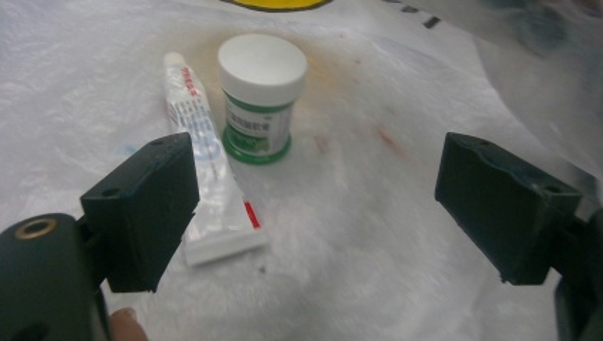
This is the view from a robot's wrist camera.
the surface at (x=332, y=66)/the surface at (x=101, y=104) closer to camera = the surface at (x=101, y=104)
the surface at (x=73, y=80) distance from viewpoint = 18.0 centimetres
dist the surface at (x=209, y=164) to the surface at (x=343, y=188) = 7.1 centimetres
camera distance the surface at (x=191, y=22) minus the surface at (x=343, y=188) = 7.4 centimetres
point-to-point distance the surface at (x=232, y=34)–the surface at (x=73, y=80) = 11.5 centimetres
